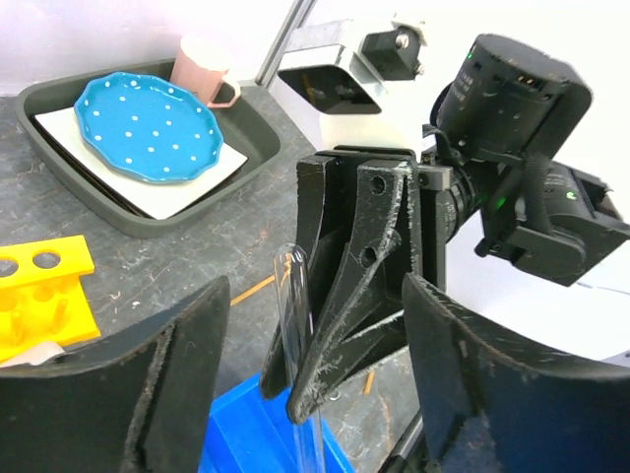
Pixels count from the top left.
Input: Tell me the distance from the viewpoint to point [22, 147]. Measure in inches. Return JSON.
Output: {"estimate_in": 19.5}
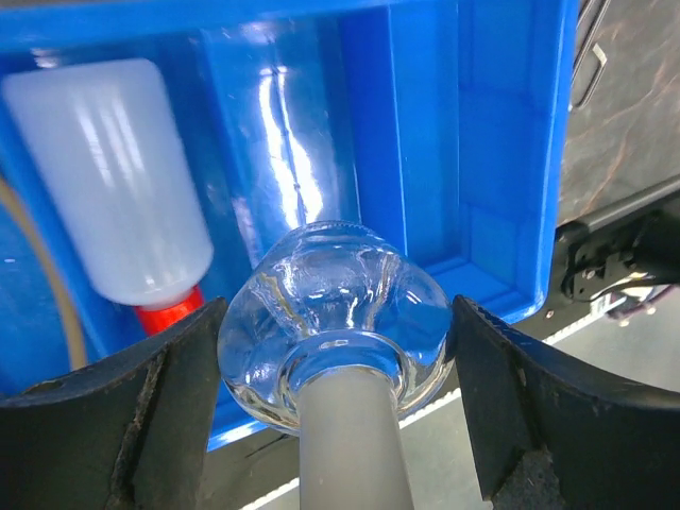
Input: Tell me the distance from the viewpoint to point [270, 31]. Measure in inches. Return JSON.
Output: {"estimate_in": 8.7}
